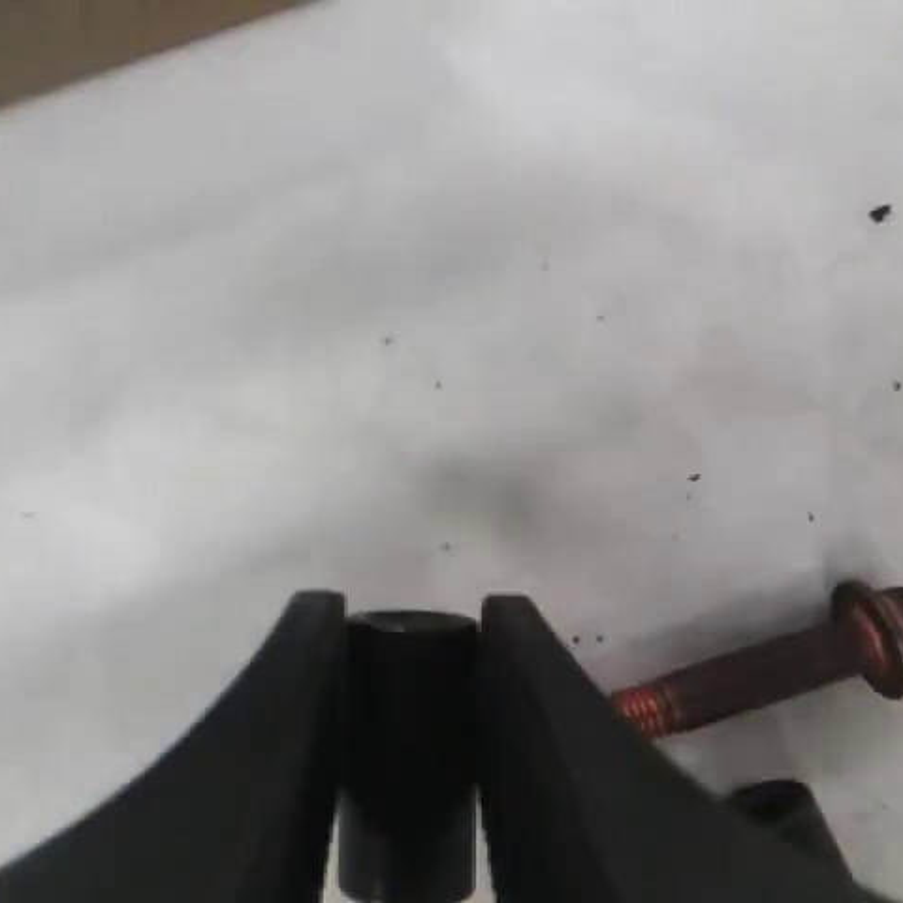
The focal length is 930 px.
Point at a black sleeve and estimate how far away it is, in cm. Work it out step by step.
Location: (409, 755)
Edge pixels: (348, 755), (474, 759)
Span in pixels = √((474 - 348)² + (759 - 755)²) = 126 px
True span ≈ 1.5 cm
Depth = focal length × true span / span in pixels = 930 × 1.5 / 126 = 11.1 cm
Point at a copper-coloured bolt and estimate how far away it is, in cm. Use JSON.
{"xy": [779, 668], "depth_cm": 16.0}
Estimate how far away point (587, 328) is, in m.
0.171
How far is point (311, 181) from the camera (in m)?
0.168
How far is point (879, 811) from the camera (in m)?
0.171
